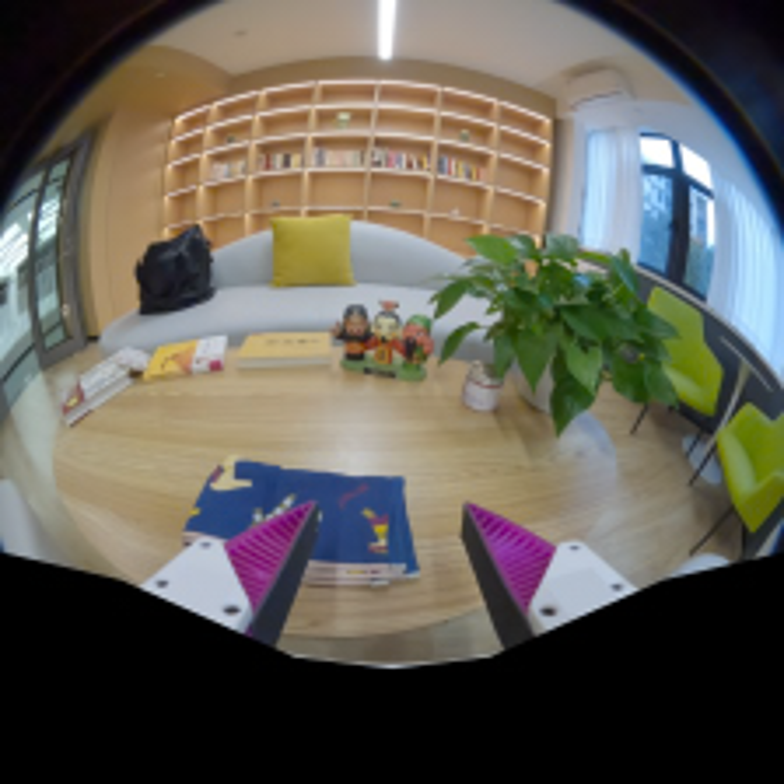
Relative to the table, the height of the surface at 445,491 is 0 centimetres.
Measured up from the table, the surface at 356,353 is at 3 centimetres.
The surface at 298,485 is 2 centimetres above the table.
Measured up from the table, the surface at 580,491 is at 0 centimetres.
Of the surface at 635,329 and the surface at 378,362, the surface at 378,362 is lower.
